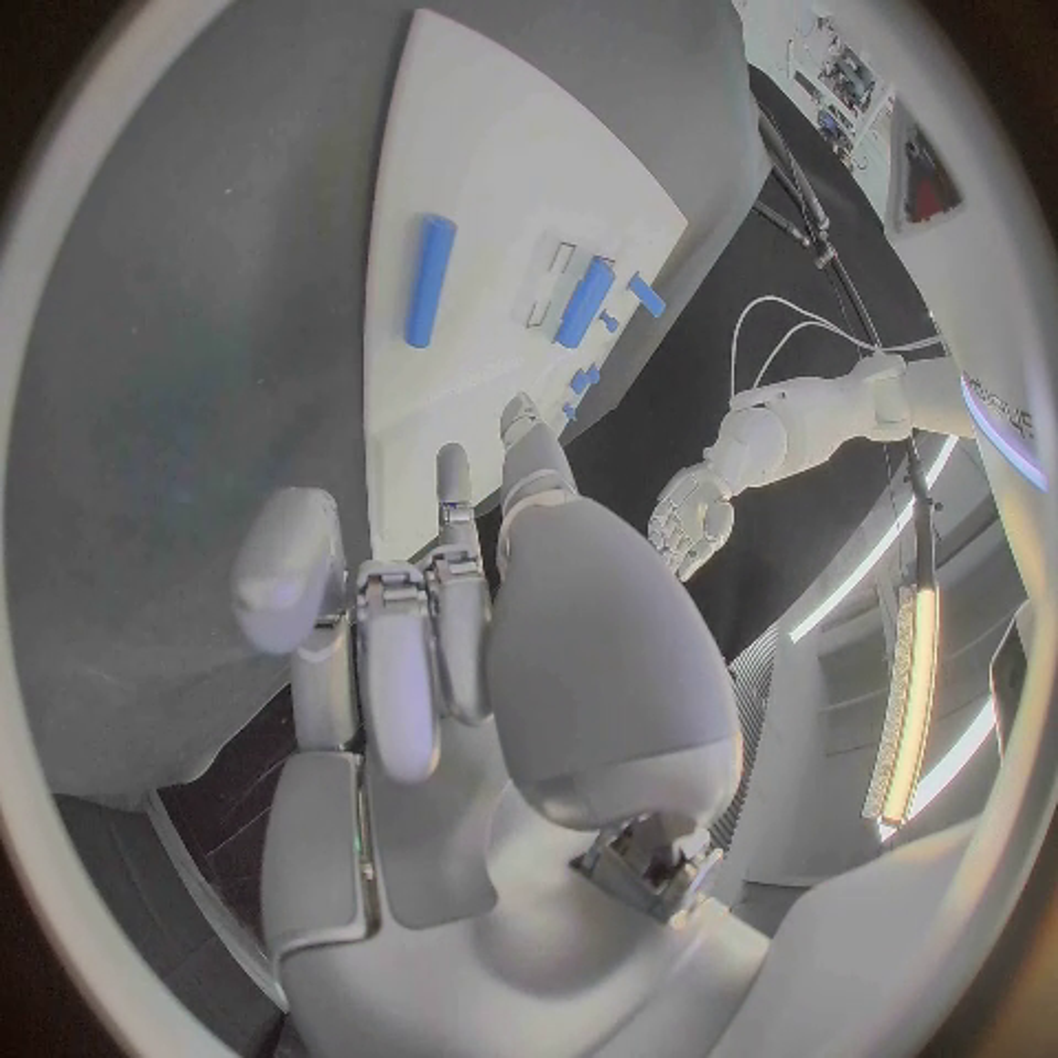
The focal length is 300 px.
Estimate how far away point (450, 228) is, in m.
0.09
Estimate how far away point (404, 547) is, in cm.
33.8
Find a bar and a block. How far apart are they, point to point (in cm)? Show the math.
Bar: at (430, 281), depth ≈ 10.4 cm
Block: at (585, 303), depth ≈ 18.8 cm
Gap in the image plane ≈ 9.6 cm
Depth gap = 18.8 - 10.4 = 8.4 cm
Total distance = √(gap in the image plane² + depth gap²) = √(9.6² + 8.4²) = 12.8 cm
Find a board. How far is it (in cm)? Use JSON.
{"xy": [508, 201], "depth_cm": 11.2}
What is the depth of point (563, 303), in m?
0.19
